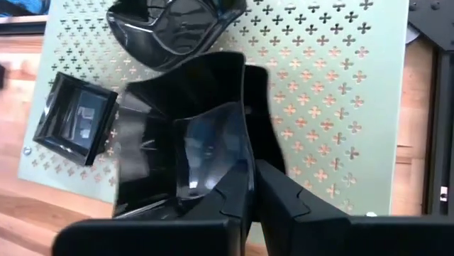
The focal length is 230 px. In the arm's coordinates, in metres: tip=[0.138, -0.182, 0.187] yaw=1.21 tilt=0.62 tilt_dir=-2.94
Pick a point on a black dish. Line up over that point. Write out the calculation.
Black dish: at (166, 30)
Spot straight below the gripper: (272, 166)
Error right in the image ≈ -0.078 m
Error up in the image ≈ 0.105 m
Image right, in the arm's axes = (cos(yaw), sin(yaw)) = (cos(1.21), sin(1.21)) = (0.353, 0.936)
Image up, in the arm's axes = (-sin(yaw), cos(yaw)) = (-0.936, 0.353)
Move = error right * image right + error up * image up = -0.078 * (0.353, 0.936) + 0.105 * (-0.936, 0.353) = (-0.126, -0.036) m
Target = tip + move = (0.138, -0.182) + (-0.126, -0.036) = (0.012, -0.218) m
Length of the move = sqrt((-0.126)^2 + (-0.036)^2) = 0.131 m
Already lined up (within 0.02 m)? 0.131 >= 0.02, so no
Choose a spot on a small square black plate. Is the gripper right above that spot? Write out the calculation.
Small square black plate: at (76, 119)
Spot straight below the gripper: (272, 166)
Error right in the image ≈ -0.158 m
Error up in the image ≈ 0.037 m
Image right, in the arm's axes = (cos(yaw), sin(yaw)) = (cos(1.21), sin(1.21)) = (0.353, 0.936)
Image up, in the arm's axes = (-sin(yaw), cos(yaw)) = (-0.936, 0.353)
Move = error right * image right + error up * image up = -0.158 * (0.353, 0.936) + 0.037 * (-0.936, 0.353) = (-0.090, -0.135) m
Target = tip + move = (0.138, -0.182) + (-0.090, -0.135) = (0.048, -0.317) m
Length of the move = sqrt((-0.090)^2 + (-0.135)^2) = 0.162 m
Lined up (within 0.02 m)? 0.162 >= 0.02, so no
